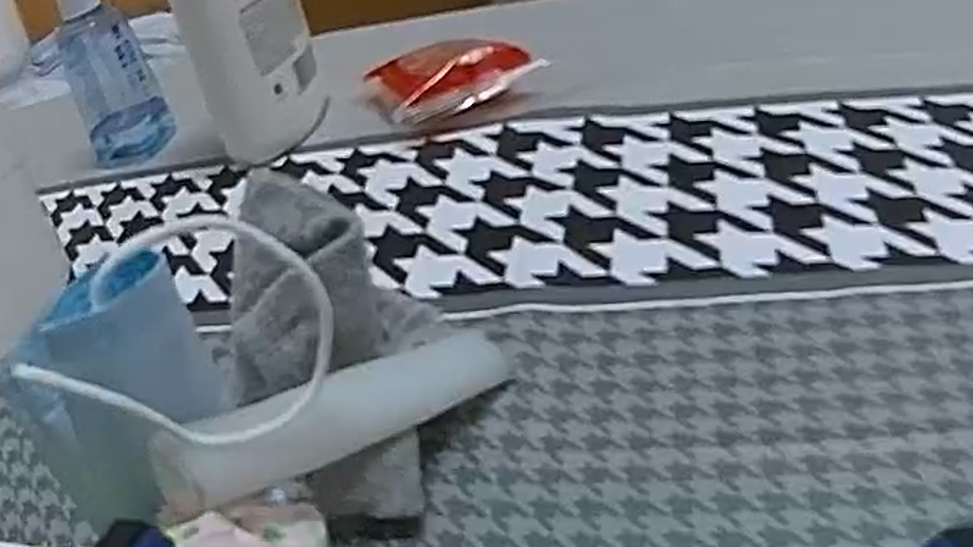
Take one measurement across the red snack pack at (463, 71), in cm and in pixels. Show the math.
True span ≈ 7.3 cm
Endpoints: (380, 101), (525, 49)
Span in the image = √((525 - 380)² + (101 - 49)²) = 154 px
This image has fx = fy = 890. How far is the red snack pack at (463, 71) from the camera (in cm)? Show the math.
Depth = focal length · true span / span in the image = 890 · 7.3 / 154 = 42.2 cm
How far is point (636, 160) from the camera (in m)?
0.345
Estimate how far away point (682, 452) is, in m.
0.223
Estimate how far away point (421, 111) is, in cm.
38.6
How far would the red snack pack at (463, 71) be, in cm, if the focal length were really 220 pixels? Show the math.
Depth = focal length · true span / span in the image = 220 · 7.3 / 154 = 10.4 cm
